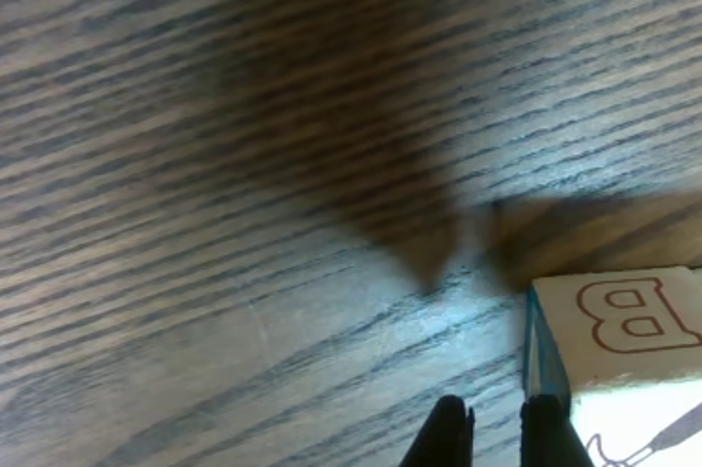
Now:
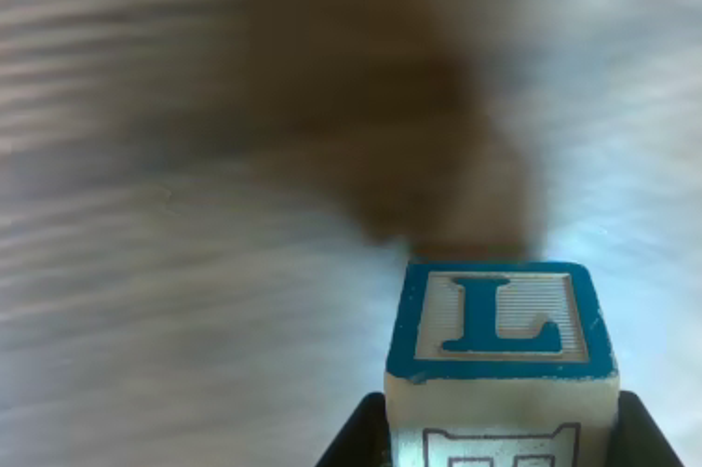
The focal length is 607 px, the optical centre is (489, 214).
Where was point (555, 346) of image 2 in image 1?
moved
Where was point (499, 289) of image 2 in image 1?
moved
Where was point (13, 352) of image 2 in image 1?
out of view
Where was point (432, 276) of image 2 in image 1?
moved
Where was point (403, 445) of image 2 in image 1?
moved
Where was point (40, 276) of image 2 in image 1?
out of view
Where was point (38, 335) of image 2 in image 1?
out of view
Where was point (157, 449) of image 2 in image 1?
out of view
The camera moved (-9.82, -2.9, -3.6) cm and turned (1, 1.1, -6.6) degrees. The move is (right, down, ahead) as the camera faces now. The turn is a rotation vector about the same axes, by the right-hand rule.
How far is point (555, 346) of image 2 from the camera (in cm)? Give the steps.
Same point in image 1: it moved, so can't triangulate
Depth ≈ 8.0 cm
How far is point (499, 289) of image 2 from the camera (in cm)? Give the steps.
Same point in image 1: it moved, so can't triangulate
Depth ≈ 9.2 cm
